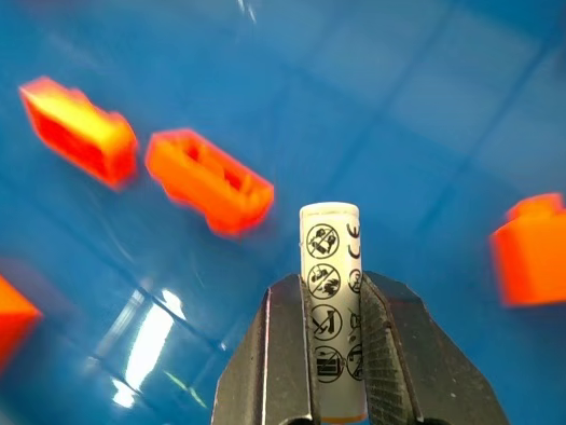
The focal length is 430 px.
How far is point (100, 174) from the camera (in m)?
0.163
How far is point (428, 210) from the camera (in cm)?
15.3
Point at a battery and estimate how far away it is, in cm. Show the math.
Position in the image: (332, 306)
Opposite edges: (329, 202), (336, 422)
Size in pixels = √((336 - 329)² + (422 - 202)²) = 220 px
True size ≈ 5.1 cm
Depth = focal length × true size / size in pixels = 430 × 5.1 / 220 = 10.0 cm
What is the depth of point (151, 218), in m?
0.162
